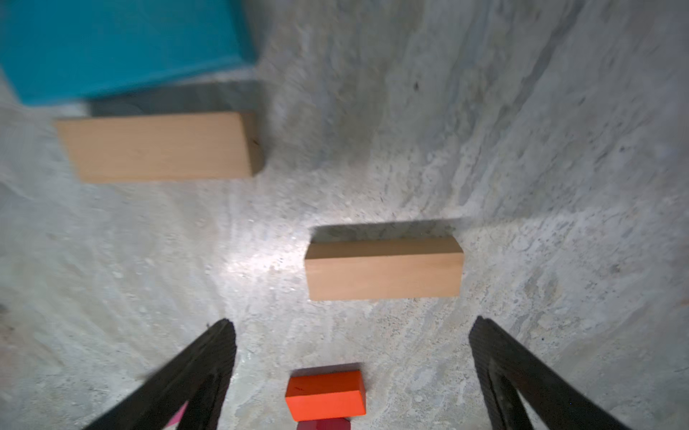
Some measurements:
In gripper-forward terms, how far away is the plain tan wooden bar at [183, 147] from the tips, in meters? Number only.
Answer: 0.034
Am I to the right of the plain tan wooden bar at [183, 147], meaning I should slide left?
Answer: Yes
